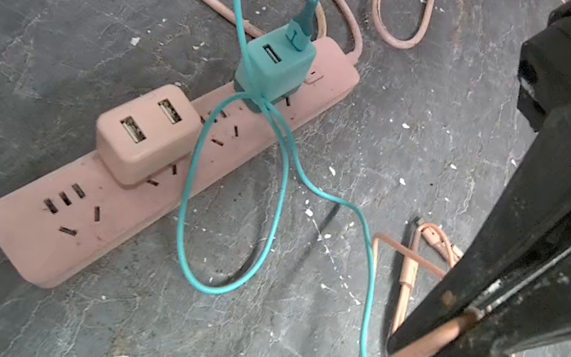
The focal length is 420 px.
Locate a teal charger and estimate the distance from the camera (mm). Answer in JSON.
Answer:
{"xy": [275, 70], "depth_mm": 251}

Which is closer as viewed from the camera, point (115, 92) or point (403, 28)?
point (115, 92)

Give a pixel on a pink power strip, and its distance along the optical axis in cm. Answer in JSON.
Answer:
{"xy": [53, 244], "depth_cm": 24.0}

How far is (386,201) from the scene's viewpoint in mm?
328

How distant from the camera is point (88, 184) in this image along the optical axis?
25.2cm

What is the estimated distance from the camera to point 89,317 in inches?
10.18

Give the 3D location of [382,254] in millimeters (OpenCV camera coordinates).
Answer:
(74, 54, 312)

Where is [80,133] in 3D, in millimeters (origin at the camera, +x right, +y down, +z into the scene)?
(-116, -26, 287)

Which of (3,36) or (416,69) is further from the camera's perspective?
(416,69)

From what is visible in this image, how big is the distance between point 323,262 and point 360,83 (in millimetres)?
150

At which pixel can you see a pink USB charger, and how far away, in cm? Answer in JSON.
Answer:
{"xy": [145, 135], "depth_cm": 22.1}

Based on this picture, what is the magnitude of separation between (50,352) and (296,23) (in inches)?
7.92

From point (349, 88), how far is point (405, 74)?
0.09 meters

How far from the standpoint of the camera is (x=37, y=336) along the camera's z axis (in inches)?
9.90

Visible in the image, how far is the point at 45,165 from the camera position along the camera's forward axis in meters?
0.28

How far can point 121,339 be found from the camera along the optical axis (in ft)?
0.85

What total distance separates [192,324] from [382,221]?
0.14 metres

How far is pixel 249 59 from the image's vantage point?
0.828 feet

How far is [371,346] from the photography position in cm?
28.8

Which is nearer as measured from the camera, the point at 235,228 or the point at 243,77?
the point at 243,77
